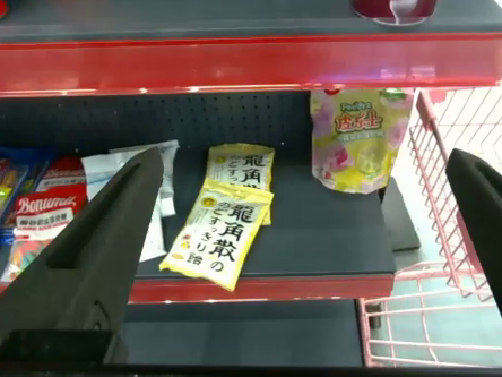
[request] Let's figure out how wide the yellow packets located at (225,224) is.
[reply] Close to 12.4 cm.
